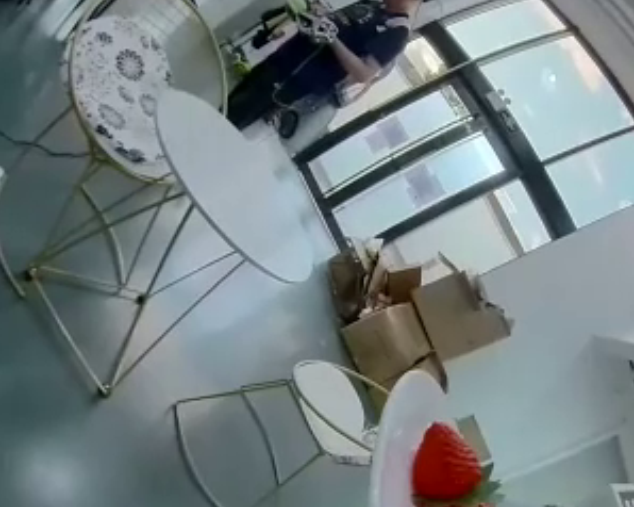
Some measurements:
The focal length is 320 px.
How far away does the surface at (426, 96) sit from the point where this was shot? Answer in a sentence.
=> I'd estimate 13.7 ft.
What distance is there between the surface at (596, 231) and the surface at (122, 416)? Tell me briefly.
=> Roughly 13.9 ft.
I need the actual distance from the surface at (592, 205) to the surface at (343, 312), not the on-screen one. Answer in a sentence.
=> It comes to 10.6 ft.
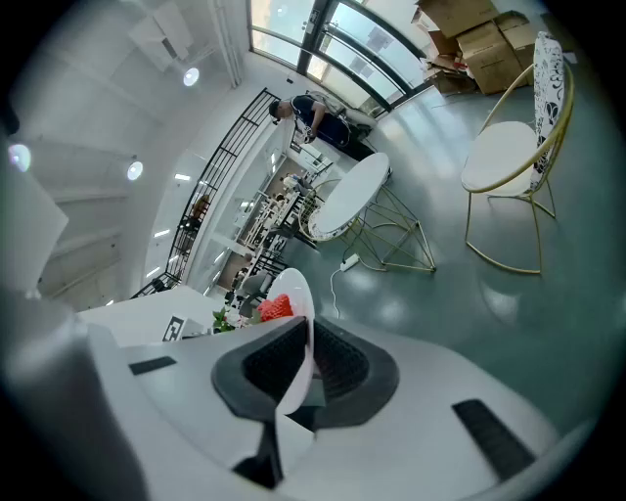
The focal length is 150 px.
How far away does the surface at (195, 212) sit from the point where this was shot? Answer in a sentence.
=> I'd estimate 14.4 ft.
What distance is there between the surface at (179, 200) and the surface at (261, 278)? Tell me briefly.
=> Roughly 16.4 ft.
I need the actual distance from the surface at (441, 239) to the surface at (295, 231), not the on-screen one. Answer in a sentence.
=> It comes to 7.0 ft.
